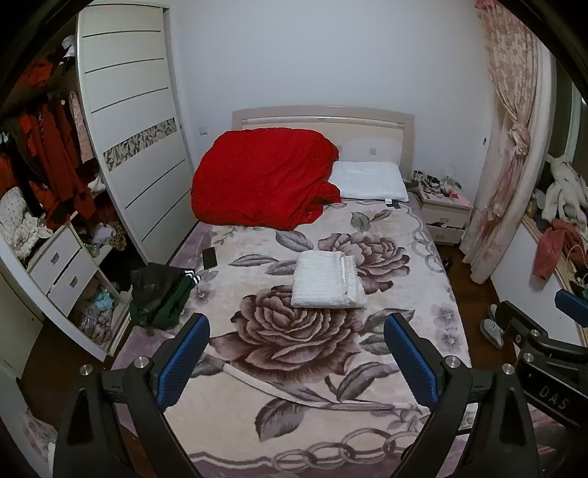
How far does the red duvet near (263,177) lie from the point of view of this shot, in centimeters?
I'd say 122.4 centimeters.

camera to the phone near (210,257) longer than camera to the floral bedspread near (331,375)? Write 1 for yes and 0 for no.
1

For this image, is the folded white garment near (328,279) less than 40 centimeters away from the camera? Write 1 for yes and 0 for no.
0

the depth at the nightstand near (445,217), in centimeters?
The nightstand near (445,217) sits about 147.4 centimeters away.

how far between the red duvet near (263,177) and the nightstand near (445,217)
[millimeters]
They're about 1381 millimeters apart.

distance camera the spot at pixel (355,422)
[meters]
About 0.498 meters from the camera.

